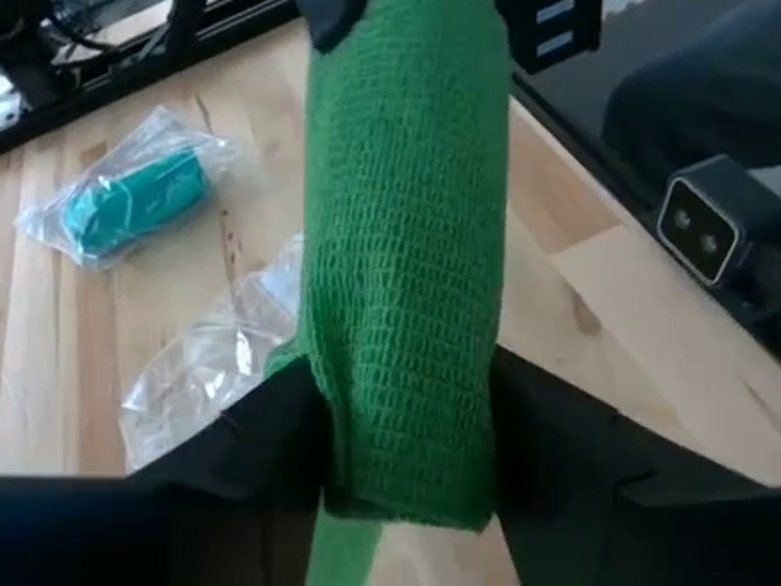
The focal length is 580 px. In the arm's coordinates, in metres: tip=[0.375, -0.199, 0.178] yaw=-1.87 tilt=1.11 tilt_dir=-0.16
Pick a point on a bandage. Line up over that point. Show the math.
Bandage: pixel (406, 265)
Where the gripper would land: (396, 370)
Gap right in the image ≈ 0.008 m
Gap up in the image ≈ 0.001 m
Image right, in the arm's axes = (cos(yaw), sin(yaw)) = (cos(-1.87), sin(-1.87)) = (-0.295, -0.956)
Image up, in the arm's axes = (-sin(yaw), cos(yaw)) = (0.956, -0.295)
Move = gap right · image right + gap up · image up = 0.008 · (-0.295, -0.956) + 0.001 · (0.956, -0.295) = (-0.001, -0.008) m
New position = tip + move = (0.375, -0.199) + (-0.001, -0.008) = (0.374, -0.207) m
Length of the move = √((-0.001)² + (-0.008)²) = 0.008 m
Lined up to begin with (within 0.02 m)? 0.008 < 0.02, so yes
